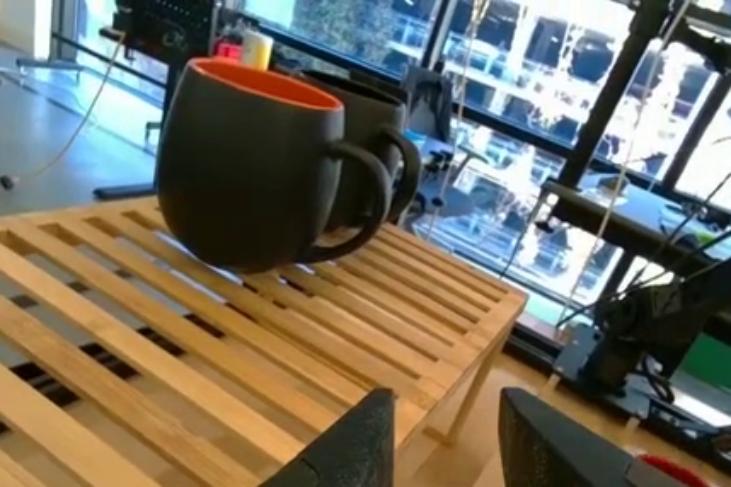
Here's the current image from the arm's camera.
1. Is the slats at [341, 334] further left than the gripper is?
Yep.
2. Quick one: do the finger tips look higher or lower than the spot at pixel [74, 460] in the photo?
Higher.
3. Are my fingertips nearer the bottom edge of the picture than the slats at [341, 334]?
Yep.
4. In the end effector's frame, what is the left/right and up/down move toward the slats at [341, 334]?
4.1cm left / 6.7cm down.
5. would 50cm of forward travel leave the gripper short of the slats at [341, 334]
Nope.
